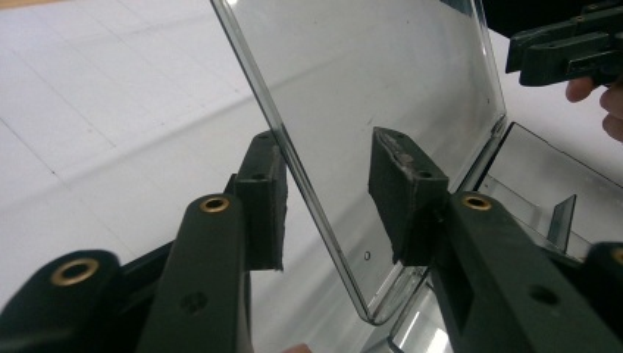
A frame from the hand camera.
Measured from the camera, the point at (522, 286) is 0.050 m away.
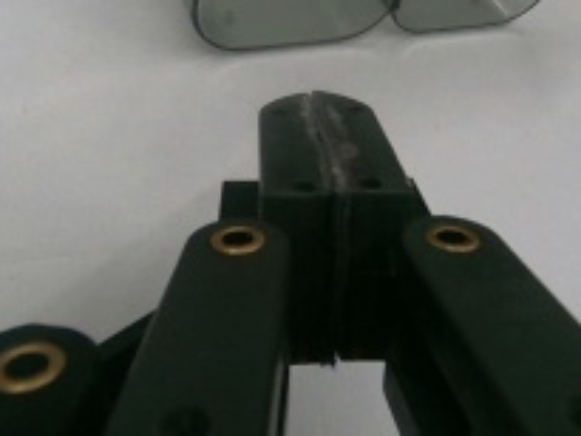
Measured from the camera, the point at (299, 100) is 0.117 m away.
